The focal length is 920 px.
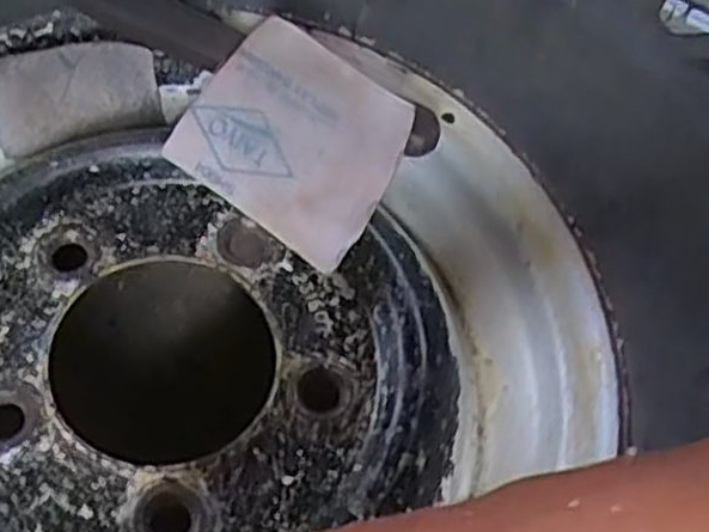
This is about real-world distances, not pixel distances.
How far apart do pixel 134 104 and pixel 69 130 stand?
43 mm

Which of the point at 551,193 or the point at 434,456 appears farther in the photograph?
the point at 551,193

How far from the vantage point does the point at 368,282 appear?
1.610 ft

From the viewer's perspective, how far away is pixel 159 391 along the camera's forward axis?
640 mm

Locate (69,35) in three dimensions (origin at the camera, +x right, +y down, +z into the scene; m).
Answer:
(-0.171, -0.139, 0.544)

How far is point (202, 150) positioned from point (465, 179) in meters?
0.150

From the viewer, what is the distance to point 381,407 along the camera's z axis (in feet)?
1.516

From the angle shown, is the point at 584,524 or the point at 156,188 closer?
the point at 584,524

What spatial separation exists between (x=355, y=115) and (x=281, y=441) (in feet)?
0.591

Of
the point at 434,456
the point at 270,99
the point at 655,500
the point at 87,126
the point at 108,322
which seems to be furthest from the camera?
the point at 108,322

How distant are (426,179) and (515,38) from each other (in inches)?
3.64

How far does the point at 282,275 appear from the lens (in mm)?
500

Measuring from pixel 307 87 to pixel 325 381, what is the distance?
16.1 centimetres

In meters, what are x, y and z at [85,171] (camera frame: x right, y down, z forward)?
(-0.149, -0.052, 0.502)

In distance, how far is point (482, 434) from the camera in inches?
19.34

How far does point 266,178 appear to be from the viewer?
51.3 centimetres

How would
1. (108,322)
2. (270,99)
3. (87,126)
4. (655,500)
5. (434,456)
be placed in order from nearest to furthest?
1. (655,500)
2. (434,456)
3. (270,99)
4. (87,126)
5. (108,322)

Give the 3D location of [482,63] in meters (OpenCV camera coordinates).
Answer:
(0.071, -0.112, 0.521)

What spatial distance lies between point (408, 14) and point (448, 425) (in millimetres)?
246

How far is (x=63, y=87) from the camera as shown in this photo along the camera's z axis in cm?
54.3

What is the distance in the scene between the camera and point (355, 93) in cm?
50.4

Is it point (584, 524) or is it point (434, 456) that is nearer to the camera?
point (584, 524)

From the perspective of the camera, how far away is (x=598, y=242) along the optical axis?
19.11 inches
